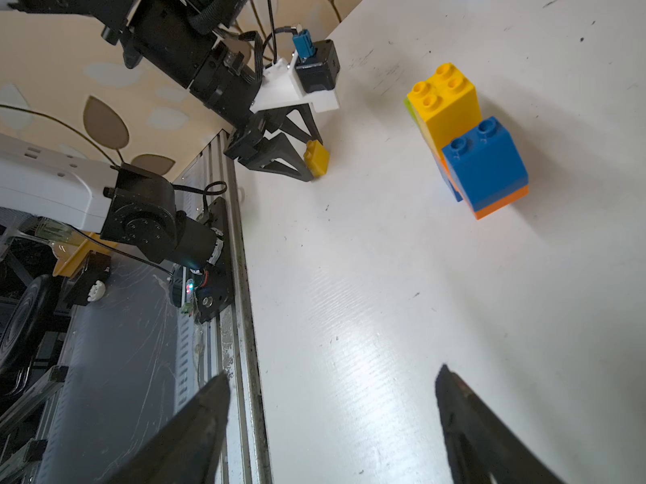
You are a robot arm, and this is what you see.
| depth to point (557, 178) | 0.196 metres. |
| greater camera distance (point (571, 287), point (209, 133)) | Point (209, 133). |
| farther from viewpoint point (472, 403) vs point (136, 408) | Point (136, 408). |
